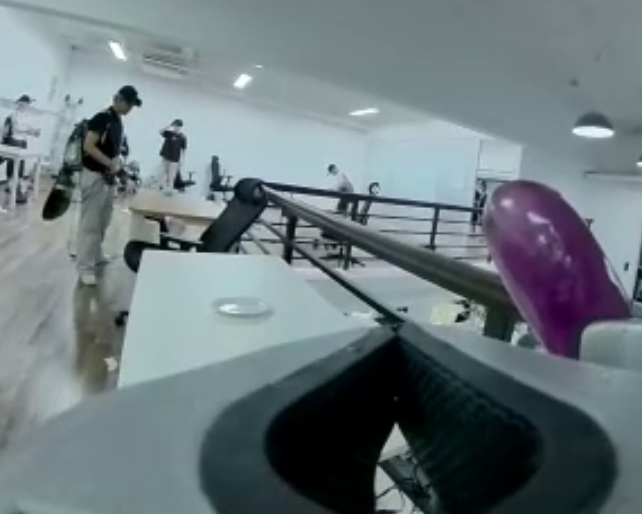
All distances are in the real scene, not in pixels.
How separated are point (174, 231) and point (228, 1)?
2.099m

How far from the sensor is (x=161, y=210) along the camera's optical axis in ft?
7.723

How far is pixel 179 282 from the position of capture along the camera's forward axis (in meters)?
1.187

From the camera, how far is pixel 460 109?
3.933 meters

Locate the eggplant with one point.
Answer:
(553, 260)

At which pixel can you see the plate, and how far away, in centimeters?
[239, 307], 105.4 centimeters

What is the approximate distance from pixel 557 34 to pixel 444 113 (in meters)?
1.873

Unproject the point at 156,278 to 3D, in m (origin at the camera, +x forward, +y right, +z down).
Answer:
(1.179, -0.563, 0.088)

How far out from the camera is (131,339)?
2.625 feet

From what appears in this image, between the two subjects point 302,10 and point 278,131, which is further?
point 278,131

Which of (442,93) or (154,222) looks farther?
(442,93)

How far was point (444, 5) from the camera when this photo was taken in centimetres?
316.0

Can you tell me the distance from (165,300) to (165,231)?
57.14 inches

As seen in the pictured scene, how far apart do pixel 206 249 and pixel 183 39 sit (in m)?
1.871

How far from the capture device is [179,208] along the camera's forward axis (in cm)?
256.1

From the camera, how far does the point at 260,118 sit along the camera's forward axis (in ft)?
22.694

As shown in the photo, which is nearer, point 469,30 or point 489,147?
point 469,30

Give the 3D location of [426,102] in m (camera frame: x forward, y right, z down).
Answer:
(3.731, 1.272, -1.884)

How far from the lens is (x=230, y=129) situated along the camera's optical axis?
7059 millimetres
